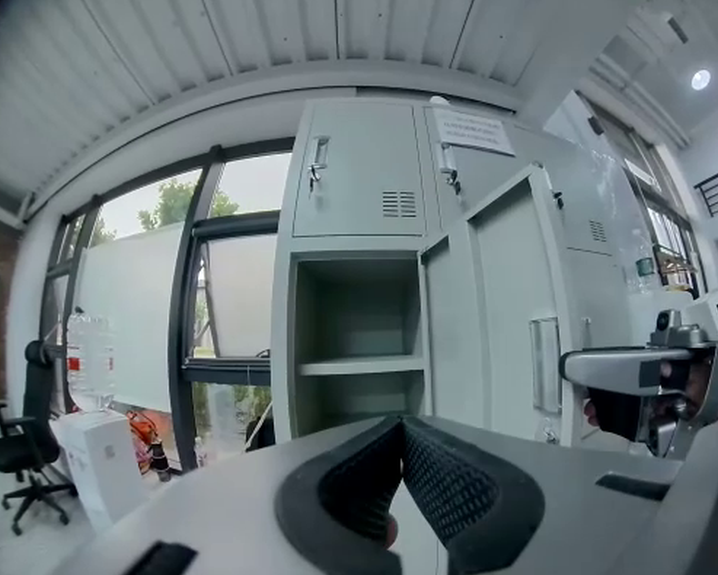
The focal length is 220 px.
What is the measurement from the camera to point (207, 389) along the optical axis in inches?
47.11

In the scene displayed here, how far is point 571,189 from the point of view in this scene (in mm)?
437

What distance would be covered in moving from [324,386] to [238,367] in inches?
22.86

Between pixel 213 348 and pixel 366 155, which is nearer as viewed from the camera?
pixel 366 155

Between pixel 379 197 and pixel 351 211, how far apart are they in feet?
0.213

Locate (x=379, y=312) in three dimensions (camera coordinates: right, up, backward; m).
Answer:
(0.071, -0.087, -0.773)

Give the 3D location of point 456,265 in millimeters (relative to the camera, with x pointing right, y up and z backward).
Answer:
(138, 33, -294)

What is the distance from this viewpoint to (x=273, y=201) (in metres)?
1.382

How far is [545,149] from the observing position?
1.564 feet

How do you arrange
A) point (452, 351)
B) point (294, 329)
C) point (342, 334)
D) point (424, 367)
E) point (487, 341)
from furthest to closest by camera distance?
point (342, 334) → point (294, 329) → point (424, 367) → point (452, 351) → point (487, 341)

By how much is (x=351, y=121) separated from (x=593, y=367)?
2.131 ft

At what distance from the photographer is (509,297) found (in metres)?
0.200

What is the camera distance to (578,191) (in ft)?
1.433

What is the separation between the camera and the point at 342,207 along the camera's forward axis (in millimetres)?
432

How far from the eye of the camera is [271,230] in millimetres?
1291

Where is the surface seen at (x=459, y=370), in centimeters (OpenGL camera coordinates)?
(13.8, -11.5, -27.0)

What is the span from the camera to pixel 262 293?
1.292m

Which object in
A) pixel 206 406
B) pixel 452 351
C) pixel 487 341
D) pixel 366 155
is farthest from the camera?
pixel 206 406

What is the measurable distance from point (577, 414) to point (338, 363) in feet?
1.134

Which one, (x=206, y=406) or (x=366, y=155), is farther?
(x=206, y=406)

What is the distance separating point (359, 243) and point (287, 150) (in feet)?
4.857

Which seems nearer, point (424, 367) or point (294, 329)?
point (424, 367)
